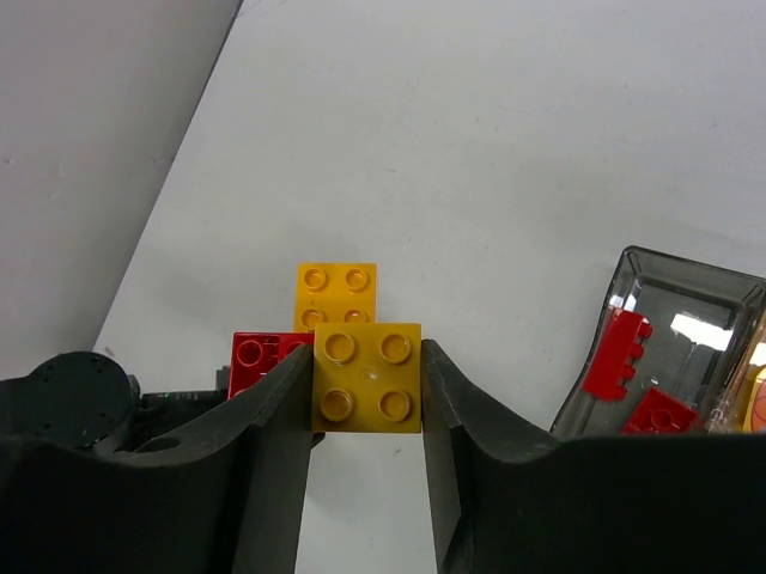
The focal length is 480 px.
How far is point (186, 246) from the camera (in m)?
0.662
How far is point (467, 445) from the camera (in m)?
0.071
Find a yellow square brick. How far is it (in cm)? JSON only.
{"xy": [365, 361], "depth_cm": 13.7}
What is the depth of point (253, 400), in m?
0.097
